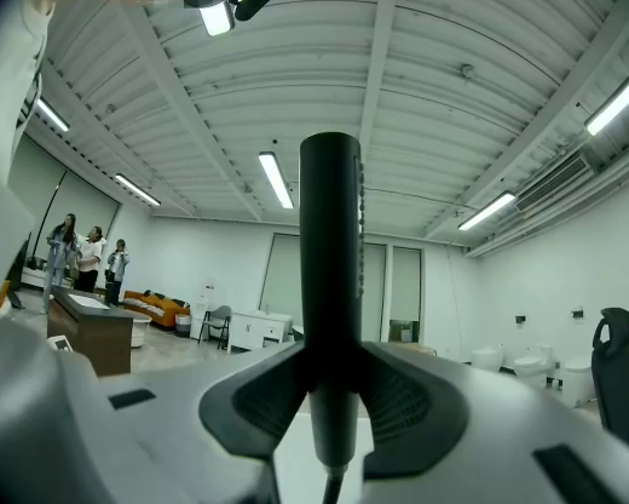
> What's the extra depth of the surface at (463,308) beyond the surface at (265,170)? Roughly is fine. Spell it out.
Ninety-four centimetres
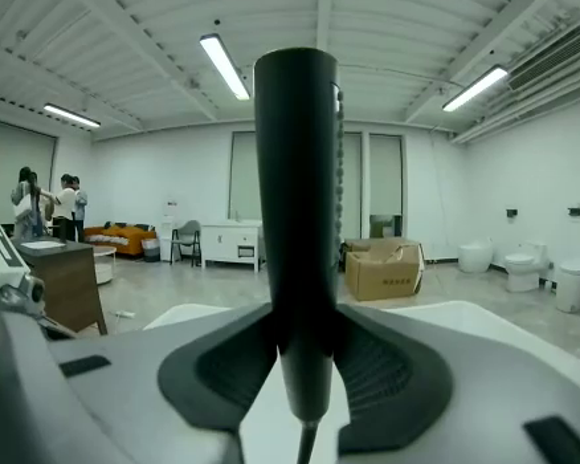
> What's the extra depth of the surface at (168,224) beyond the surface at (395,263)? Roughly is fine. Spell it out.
One hundred thirty-seven centimetres
